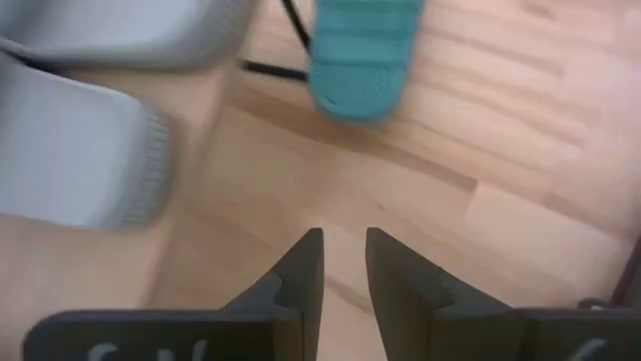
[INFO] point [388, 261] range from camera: 3 inches
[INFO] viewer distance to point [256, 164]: 13 inches
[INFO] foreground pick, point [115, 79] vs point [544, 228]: point [115, 79]
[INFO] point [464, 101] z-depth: 12 inches
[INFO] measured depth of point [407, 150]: 12 inches
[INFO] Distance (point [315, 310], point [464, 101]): 11 inches
